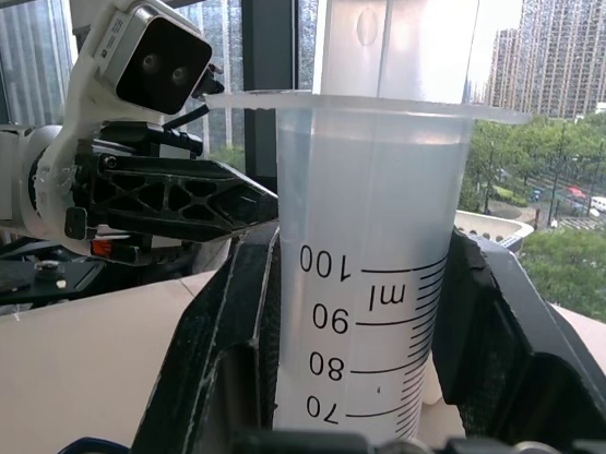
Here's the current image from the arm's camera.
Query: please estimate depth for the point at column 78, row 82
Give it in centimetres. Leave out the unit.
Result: 19.3
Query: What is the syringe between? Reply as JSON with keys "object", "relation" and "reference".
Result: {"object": "syringe", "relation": "between", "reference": "black gripper jaws"}
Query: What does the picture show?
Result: A gripper's black jaws hold a large translucent plastic syringe with upside-down markings, with another robot arm and a window behind it.
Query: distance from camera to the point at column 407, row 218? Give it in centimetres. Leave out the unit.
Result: 7.7
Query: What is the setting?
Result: Indoors, by a large window
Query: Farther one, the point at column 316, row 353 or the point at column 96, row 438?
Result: point at column 96, row 438
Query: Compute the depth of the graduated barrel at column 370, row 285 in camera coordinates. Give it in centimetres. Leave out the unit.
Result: 7.9
